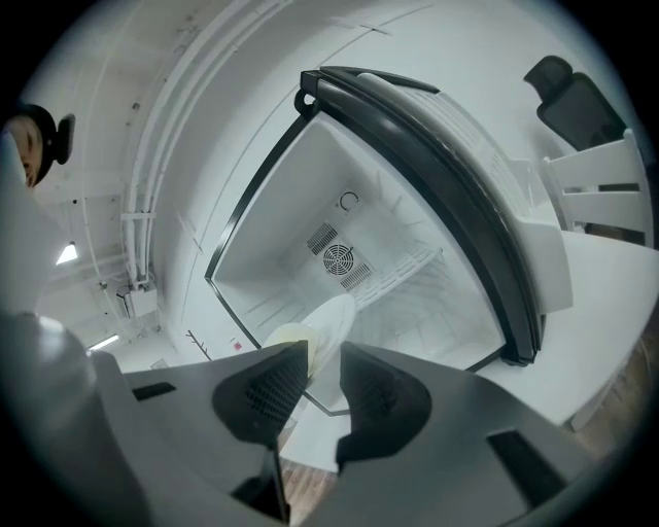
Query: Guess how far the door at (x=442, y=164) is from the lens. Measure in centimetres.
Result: 9.8cm
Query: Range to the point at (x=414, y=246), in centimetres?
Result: 29.2cm
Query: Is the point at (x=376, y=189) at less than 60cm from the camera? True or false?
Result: true
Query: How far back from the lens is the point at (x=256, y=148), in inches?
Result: 35.8in
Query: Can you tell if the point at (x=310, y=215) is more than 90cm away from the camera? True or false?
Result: false
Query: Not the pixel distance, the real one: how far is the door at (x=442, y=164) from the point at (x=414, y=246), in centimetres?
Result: 21.6cm
